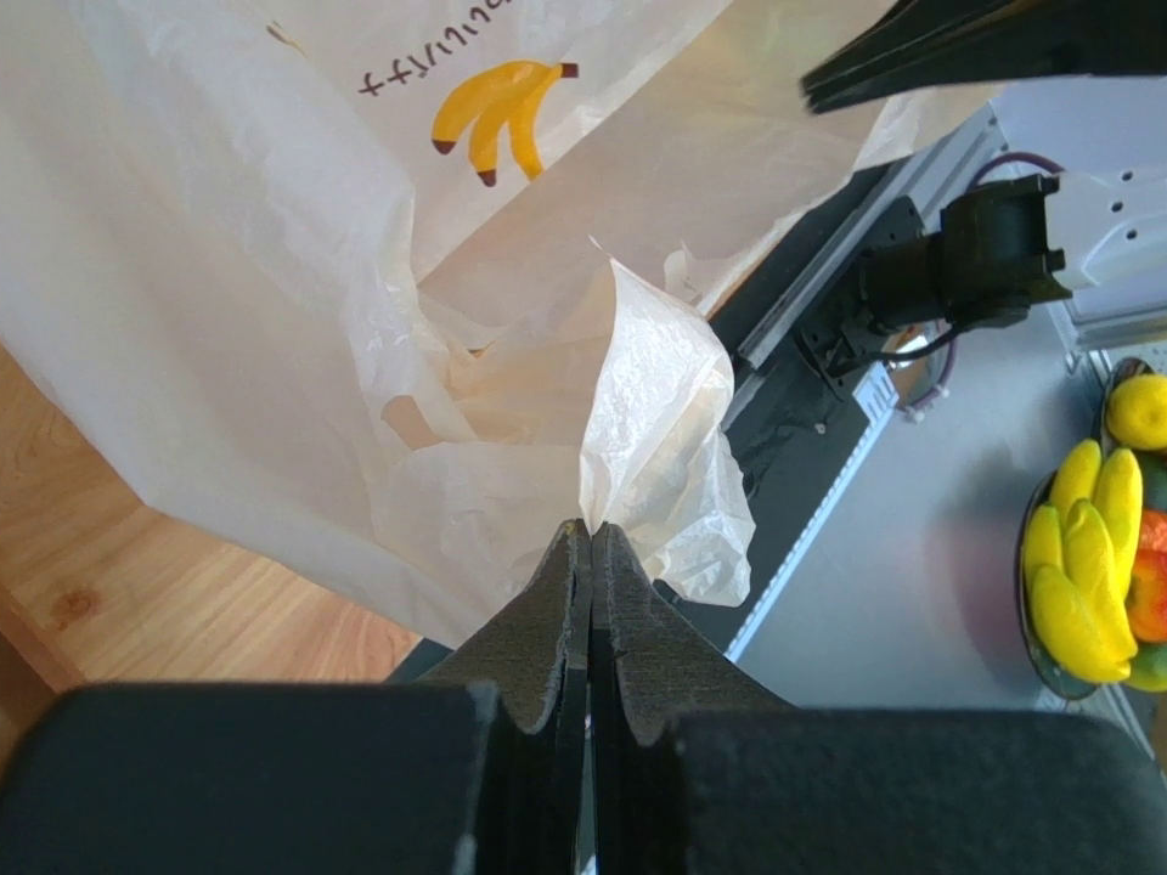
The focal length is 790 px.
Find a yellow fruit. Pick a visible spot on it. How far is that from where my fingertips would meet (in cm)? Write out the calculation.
Where the fingertips would meet: at (591, 545), depth ≈ 14.9 cm
Yellow fruit: at (1154, 405), depth ≈ 78.3 cm
Forward = object depth - fingertip depth = 78.3 - 14.9 = 63.4 cm
Right of the fingertips ≈ 56.1 cm
Down from the fingertips ≈ -5.9 cm
Distance = sqrt(forward^2 + right^2 + down^2) = sqrt(63.4^2 + 56.1^2 + (-5.9)^2) = 84.9 cm
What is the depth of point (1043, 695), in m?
0.73
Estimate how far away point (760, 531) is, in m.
0.51
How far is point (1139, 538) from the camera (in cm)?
70.1
